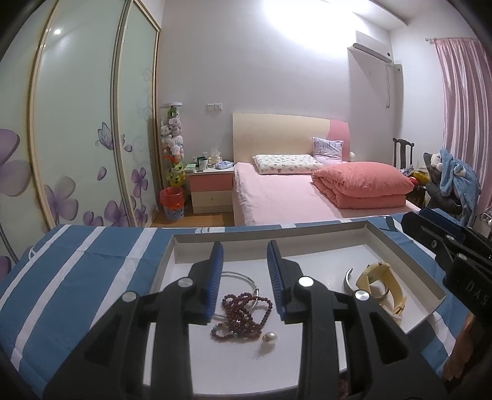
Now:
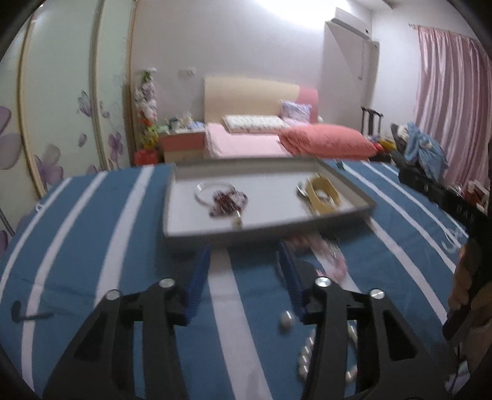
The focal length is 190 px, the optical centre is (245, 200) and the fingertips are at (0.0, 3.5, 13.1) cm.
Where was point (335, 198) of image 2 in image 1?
[398, 297]
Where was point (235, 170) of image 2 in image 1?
[256, 247]
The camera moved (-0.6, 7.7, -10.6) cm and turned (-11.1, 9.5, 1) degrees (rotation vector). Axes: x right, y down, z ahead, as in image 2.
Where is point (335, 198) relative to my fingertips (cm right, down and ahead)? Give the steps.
Same point in image 1: (398, 297)
Lens distortion: too large to triangulate
Depth by eye ≈ 29.9 cm
Right of the camera ≈ 15.5 cm
Down from the camera ≈ -0.3 cm
Offset = (right, down, depth) - fingertips = (15.5, -0.3, 29.9) - (0.0, 3.5, 13.1) = (15.5, -3.8, 16.8) cm
Is that point where the fingertips would close? no
